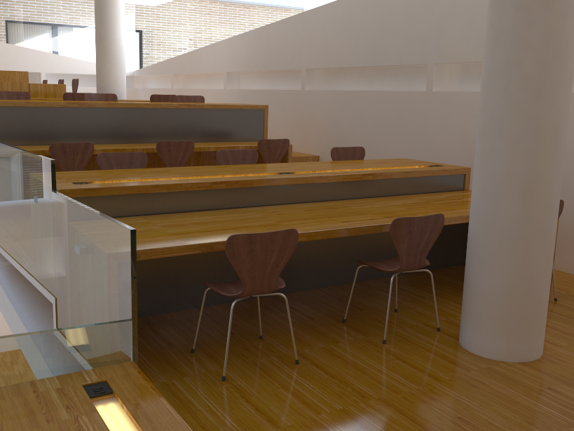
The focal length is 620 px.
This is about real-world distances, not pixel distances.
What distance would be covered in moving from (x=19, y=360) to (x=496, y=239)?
7.42ft

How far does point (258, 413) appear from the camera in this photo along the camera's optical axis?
261 centimetres

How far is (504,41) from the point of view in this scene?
9.85ft

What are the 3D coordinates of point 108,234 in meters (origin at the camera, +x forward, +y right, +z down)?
(2.65, -0.77, 0.08)

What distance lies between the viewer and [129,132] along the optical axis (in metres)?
6.33

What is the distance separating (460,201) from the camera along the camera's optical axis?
443 centimetres

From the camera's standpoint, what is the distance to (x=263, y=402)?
2.70 m

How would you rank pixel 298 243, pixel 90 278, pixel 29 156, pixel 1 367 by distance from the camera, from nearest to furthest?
pixel 1 367, pixel 90 278, pixel 29 156, pixel 298 243

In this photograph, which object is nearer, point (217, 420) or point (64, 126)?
point (217, 420)

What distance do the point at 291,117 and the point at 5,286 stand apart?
4615mm

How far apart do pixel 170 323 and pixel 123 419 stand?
1472mm

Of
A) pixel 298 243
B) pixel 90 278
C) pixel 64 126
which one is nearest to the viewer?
pixel 90 278

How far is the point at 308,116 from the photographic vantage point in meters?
7.79

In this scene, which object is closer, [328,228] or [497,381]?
[497,381]

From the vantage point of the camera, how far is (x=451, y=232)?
4938 mm

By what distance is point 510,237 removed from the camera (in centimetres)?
312

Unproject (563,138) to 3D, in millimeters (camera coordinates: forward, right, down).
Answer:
(3074, 1346, -374)

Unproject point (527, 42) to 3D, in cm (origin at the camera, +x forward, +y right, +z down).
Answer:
(294, 112, -81)

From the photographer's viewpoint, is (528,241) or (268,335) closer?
(528,241)

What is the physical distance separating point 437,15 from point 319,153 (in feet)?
7.62

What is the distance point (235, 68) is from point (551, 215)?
690 cm

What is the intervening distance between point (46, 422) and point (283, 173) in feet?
8.61

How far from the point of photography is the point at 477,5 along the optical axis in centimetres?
547
